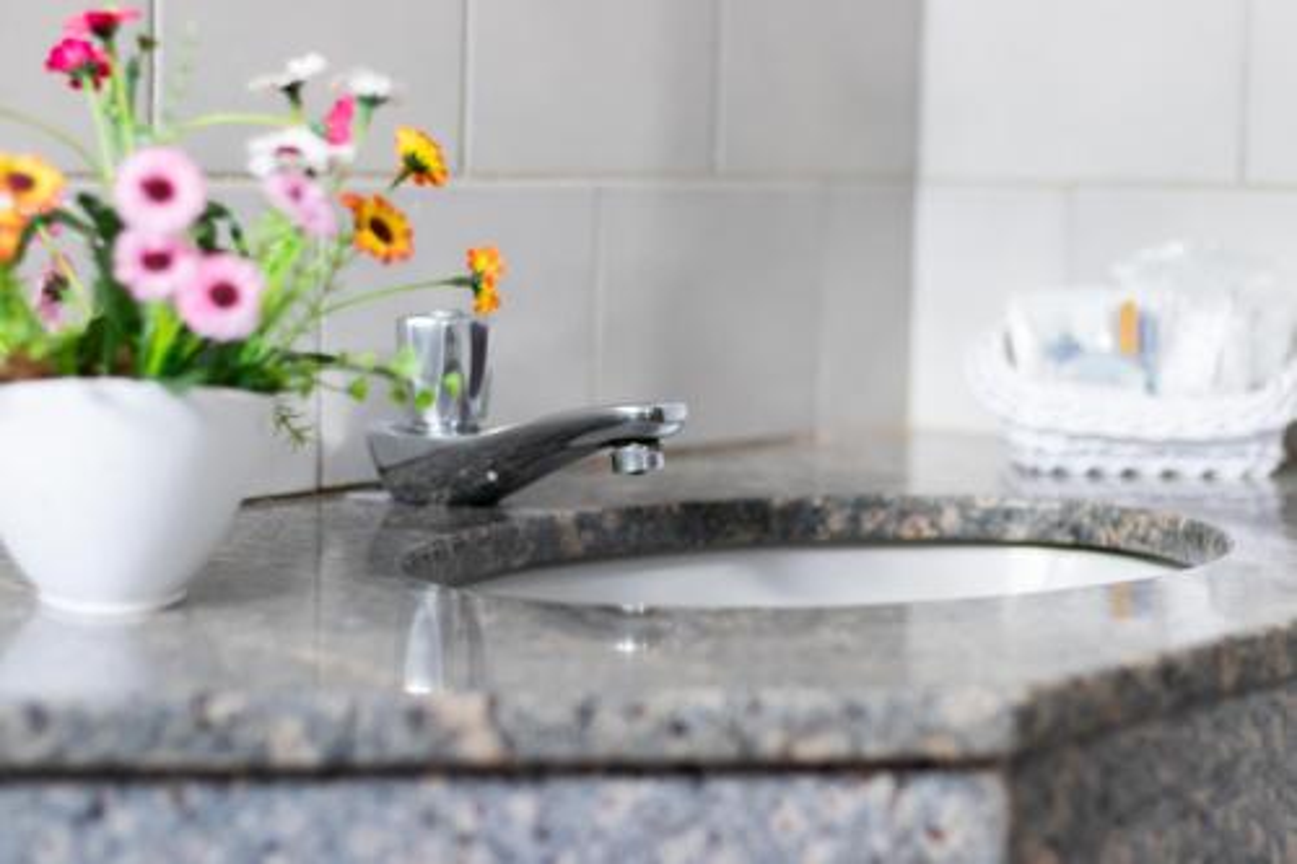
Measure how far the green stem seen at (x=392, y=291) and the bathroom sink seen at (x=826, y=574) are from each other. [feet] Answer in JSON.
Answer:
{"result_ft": 1.3}
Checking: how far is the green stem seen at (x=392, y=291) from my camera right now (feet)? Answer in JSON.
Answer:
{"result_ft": 5.1}
